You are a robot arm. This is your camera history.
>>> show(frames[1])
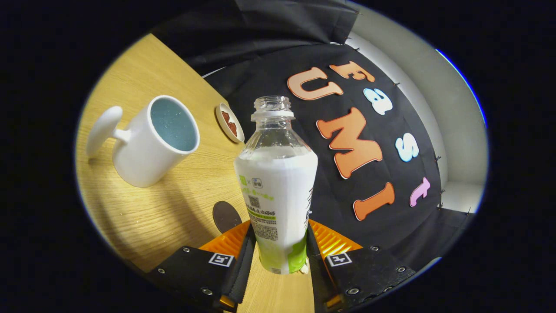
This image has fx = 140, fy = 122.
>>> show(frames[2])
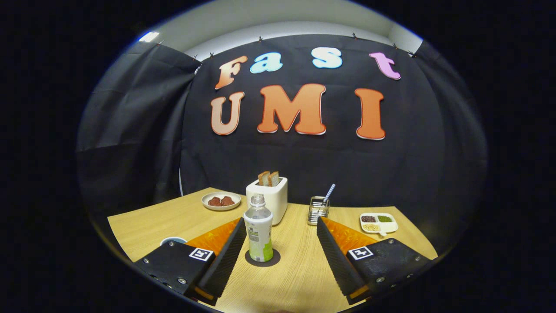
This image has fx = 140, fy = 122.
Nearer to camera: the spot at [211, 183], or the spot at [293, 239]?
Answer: the spot at [293, 239]
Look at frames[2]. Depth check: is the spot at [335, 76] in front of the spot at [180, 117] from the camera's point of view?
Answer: yep
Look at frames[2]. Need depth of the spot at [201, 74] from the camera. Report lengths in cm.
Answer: 95.8 cm
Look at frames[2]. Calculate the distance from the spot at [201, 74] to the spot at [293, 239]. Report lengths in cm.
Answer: 159.5 cm
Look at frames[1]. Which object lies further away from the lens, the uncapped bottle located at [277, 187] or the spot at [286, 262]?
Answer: the spot at [286, 262]
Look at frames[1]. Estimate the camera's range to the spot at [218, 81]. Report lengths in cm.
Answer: 78.0 cm
